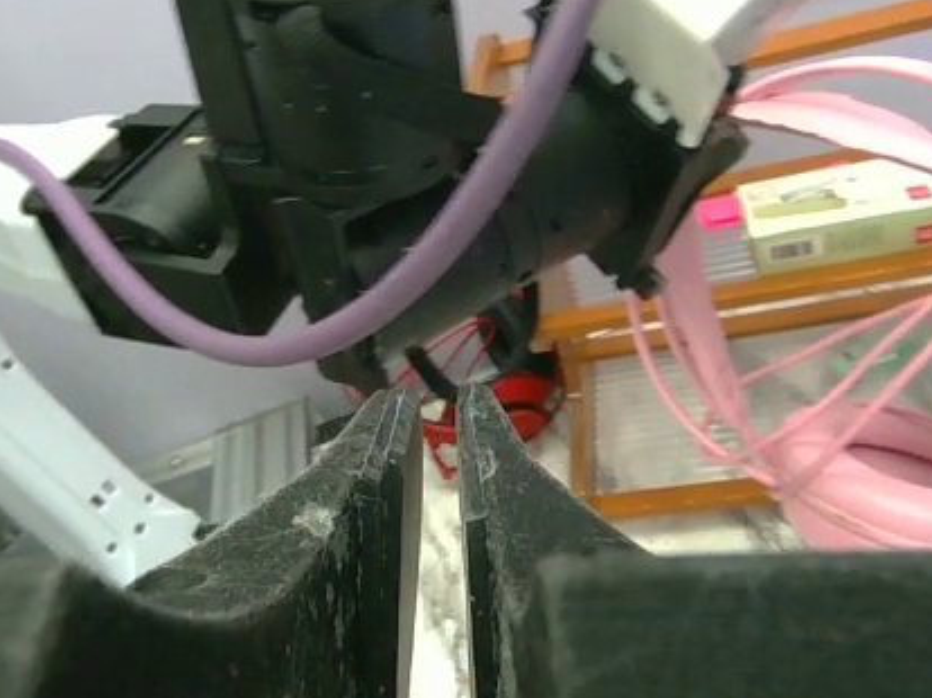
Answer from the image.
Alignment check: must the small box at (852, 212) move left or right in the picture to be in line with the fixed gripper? Left
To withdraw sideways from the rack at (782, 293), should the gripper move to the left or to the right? Left
